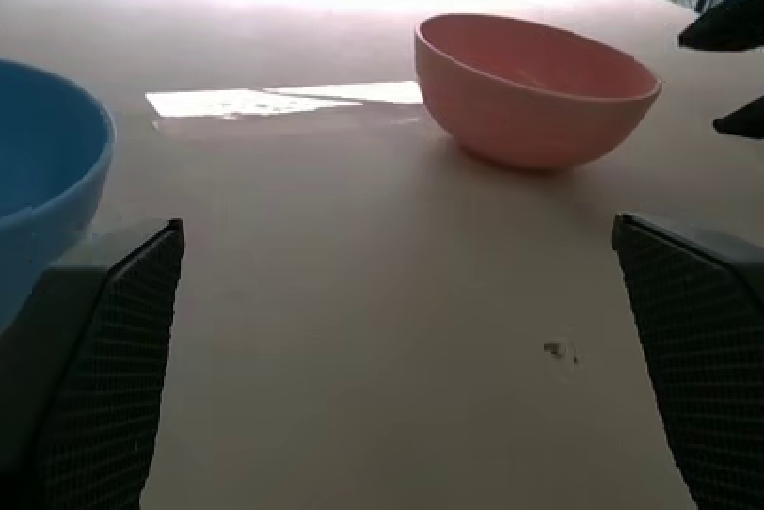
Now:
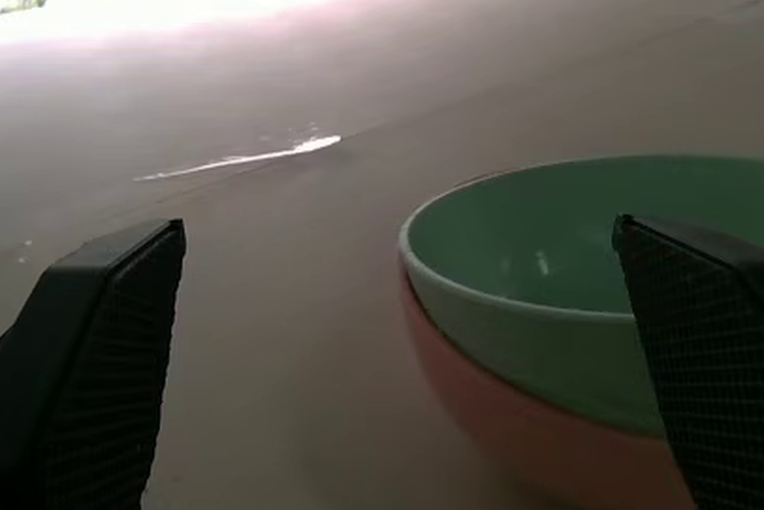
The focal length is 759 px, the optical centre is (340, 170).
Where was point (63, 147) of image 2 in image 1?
[168, 59]
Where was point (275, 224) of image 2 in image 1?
[353, 160]
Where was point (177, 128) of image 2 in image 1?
[278, 66]
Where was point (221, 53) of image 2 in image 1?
[332, 17]
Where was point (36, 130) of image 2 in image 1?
[147, 41]
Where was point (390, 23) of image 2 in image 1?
hidden
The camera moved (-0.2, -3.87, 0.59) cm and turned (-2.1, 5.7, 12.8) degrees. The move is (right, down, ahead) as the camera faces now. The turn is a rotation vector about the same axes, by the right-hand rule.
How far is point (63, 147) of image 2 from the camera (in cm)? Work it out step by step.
Match in image 1: (168, 59)
Lens distortion: small
Corrected for the turn = (168, 59) rotated by (2.1, -5.7, -12.8) degrees = (61, 78)
Shift in y = 78 − 147 = -69 px
Pixels from centre = 78 − 170 = -92 px
Depth = (focal length × move down − pixels from centre × move ahead) / shift = (759 × (-3.87) − (-92) × 0.59) / (-69) = (-2937.33 − (-54.28)) / (-69) = -2883.05 / (-69) = 41.8 cm
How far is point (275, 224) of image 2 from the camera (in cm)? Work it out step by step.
Match in image 1: (353, 160)
Lens distortion: small
Corrected for the turn = (353, 160) rotated by (2.1, -5.7, -12.8) degrees = (272, 138)
Shift in y = 138 − 224 = -86 px
Pixels from centre = 138 − 170 = -32 px
Depth = (focal length × move down − pixels from centre × move ahead) / shift = (759 × (-3.87) − (-32) × 0.59) / (-86) = (-2937.33 − (-18.88)) / (-86) = -2918.45 / (-86) = 33.9 cm
